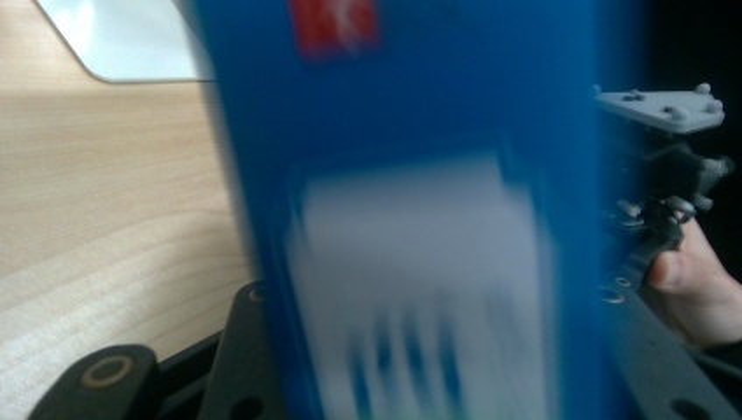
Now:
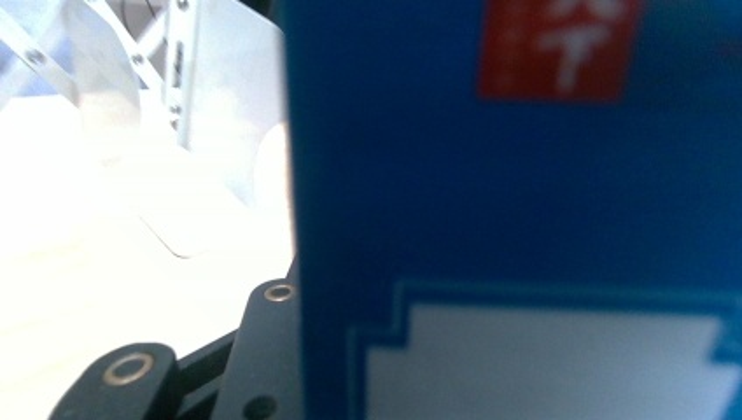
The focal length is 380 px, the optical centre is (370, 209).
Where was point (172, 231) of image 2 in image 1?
[87, 38]
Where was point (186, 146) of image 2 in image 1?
out of view
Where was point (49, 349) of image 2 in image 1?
out of view
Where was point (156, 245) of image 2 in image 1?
[56, 49]
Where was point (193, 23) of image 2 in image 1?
out of view
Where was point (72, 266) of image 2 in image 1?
out of view
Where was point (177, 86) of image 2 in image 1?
out of view
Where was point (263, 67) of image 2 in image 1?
out of view
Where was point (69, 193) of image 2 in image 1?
out of view
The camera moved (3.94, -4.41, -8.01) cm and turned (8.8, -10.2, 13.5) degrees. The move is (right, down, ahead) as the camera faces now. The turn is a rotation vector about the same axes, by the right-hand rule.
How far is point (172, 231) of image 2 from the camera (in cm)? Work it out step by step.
In image 1: (87, 38)
Lens distortion: small
Without the rotation = (87, 38) rotated by (-8.8, 10.2, -13.5) degrees = (169, 170)
Parallax in y = 170 − 231 = -61 px
Pixels from centre = 170 − 209 = -39 px
Depth = (focal length × move down − pixels from centre × move ahead) ÷ parallax = (380 × (-4.41) − (-39) × (-8.01)) ÷ (-61) = (-1675.8 − 312.39) ÷ (-61) = -1988.19 ÷ (-61) = 32.6 cm
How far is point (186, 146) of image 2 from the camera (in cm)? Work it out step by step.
In image 1: out of view, so can't triangulate
Estimated depth ≈ 40.2 cm
